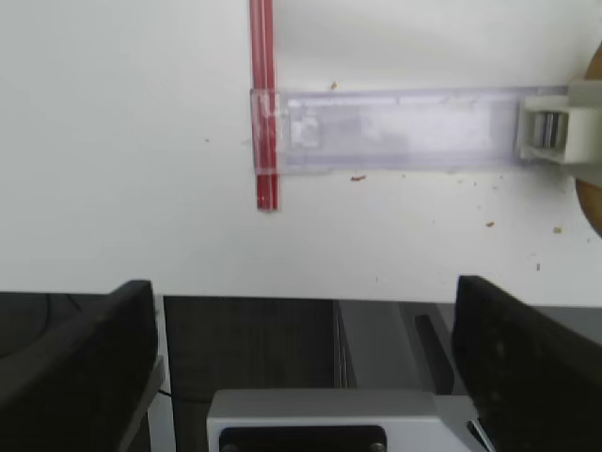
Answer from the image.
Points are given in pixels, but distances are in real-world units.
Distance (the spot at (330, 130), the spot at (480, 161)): 7.2 cm
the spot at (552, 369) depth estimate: 7.8 cm
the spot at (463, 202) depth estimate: 22.4 cm
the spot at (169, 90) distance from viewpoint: 21.9 cm
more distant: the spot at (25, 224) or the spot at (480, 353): The spot at (25, 224)
